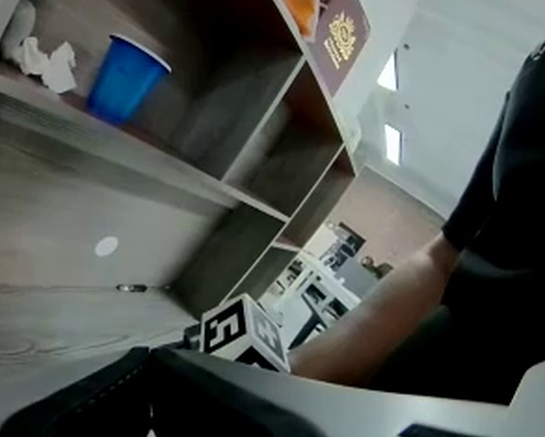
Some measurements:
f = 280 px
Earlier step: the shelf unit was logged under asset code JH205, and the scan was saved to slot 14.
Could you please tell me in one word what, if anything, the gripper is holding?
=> Nothing
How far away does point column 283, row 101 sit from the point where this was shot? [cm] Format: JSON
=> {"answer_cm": 61}
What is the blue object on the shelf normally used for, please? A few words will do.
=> Holding drinks
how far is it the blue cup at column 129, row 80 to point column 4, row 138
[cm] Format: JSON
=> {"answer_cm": 17}
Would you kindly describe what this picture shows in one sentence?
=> A tilted indoor view shows a wood-grain shelving unit with a blue cup and crumpled white paper on it, beside a person in dark clothing and a cube with black-and-white markers.
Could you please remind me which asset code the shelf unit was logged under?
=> The shelf unit was logged under asset code JH205.
